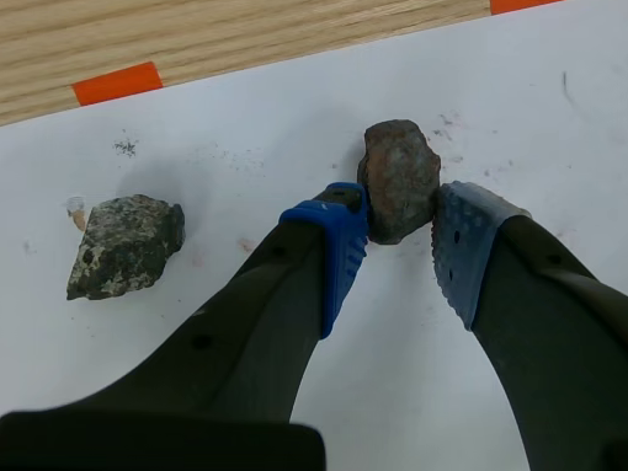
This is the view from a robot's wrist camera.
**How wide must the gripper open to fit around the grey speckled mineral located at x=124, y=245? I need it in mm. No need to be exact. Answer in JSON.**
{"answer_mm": 19}

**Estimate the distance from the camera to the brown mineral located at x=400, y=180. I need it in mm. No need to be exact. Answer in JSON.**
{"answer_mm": 128}

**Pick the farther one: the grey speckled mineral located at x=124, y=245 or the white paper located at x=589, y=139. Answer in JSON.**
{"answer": "white paper"}

